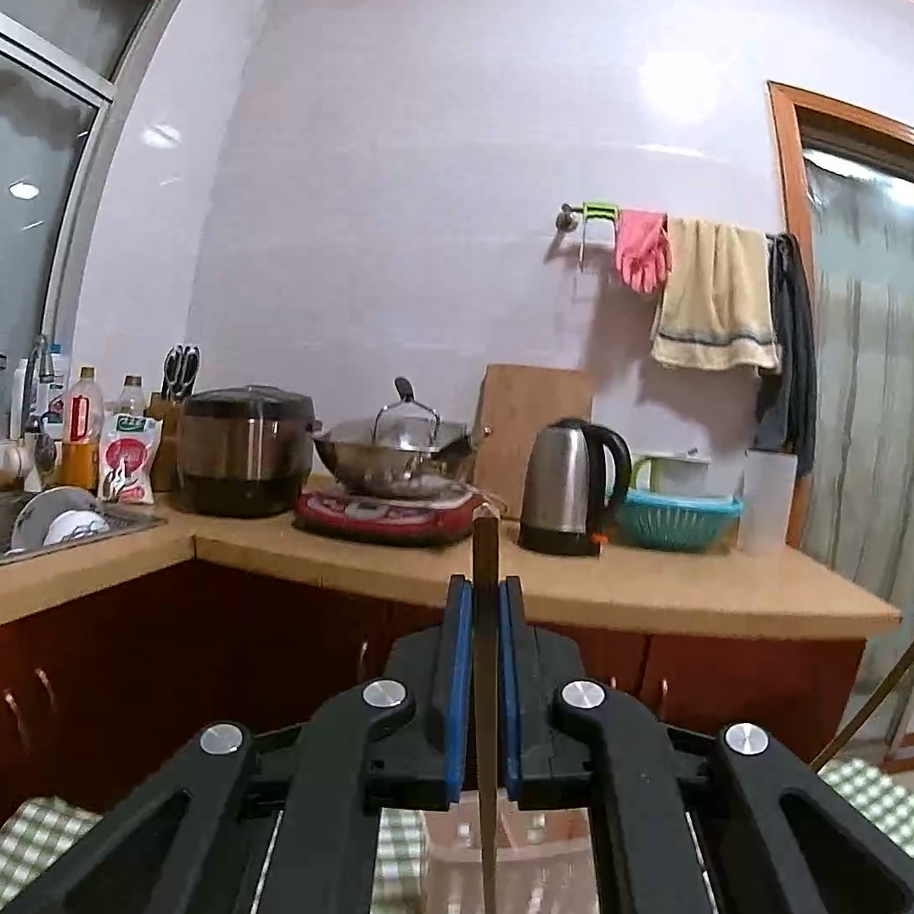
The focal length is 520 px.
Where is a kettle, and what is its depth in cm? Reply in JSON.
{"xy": [568, 515], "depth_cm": 87.4}
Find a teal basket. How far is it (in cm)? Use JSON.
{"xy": [666, 523], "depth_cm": 93.3}
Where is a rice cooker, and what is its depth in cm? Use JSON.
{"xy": [242, 439], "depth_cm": 88.5}
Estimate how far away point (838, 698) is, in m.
0.622
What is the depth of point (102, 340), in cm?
106.0
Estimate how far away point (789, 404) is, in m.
1.044
